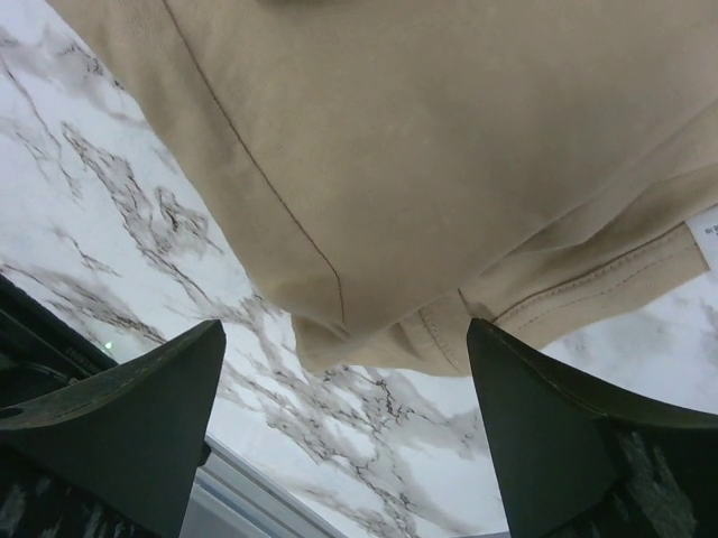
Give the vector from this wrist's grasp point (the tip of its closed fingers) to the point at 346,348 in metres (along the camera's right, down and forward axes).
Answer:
(-0.001, 0.012, 0.034)

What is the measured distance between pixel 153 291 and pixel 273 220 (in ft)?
0.311

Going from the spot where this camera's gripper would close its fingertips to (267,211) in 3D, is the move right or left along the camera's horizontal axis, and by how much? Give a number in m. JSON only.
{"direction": "left", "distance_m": 0.028}

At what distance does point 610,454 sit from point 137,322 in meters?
0.230

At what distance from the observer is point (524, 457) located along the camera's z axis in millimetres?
100

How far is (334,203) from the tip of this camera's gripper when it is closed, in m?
0.043

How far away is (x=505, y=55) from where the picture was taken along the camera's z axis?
121mm

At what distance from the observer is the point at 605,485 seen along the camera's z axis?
0.218 feet

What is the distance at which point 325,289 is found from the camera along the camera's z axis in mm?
169

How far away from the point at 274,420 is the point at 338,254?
14.6 centimetres

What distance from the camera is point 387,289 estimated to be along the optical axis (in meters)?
0.165

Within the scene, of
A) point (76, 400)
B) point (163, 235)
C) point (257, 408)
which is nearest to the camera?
point (76, 400)

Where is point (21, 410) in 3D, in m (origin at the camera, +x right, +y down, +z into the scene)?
(-0.060, 0.024, 0.076)

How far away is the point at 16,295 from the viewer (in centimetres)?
24.6

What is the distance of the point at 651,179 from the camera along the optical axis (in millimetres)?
136

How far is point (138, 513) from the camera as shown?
0.093m

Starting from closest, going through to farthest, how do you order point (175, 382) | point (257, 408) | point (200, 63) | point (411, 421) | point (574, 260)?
1. point (175, 382)
2. point (200, 63)
3. point (574, 260)
4. point (411, 421)
5. point (257, 408)

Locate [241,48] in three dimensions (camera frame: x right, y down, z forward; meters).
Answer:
(-0.037, -0.068, 0.133)

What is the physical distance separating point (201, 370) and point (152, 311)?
0.114m

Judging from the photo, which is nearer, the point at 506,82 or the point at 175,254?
the point at 506,82

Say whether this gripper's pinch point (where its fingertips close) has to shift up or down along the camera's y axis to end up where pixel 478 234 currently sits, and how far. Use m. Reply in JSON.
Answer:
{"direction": "up", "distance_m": 0.032}

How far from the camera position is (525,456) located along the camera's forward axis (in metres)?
0.100

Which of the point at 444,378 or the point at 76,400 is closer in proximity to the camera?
the point at 76,400

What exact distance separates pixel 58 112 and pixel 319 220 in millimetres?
110

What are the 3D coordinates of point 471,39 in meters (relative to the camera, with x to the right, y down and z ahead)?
(0.030, -0.064, 0.121)

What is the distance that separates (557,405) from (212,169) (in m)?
0.128

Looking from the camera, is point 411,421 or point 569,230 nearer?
point 569,230
